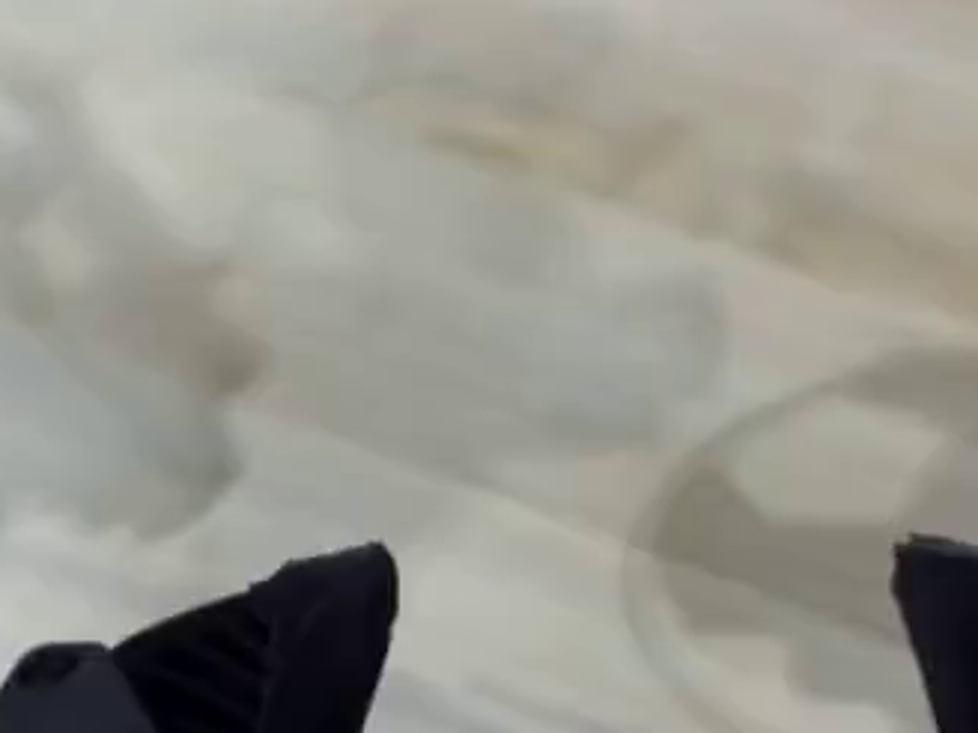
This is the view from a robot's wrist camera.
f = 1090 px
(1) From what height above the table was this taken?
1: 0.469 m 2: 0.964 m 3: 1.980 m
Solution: 1: 0.469 m
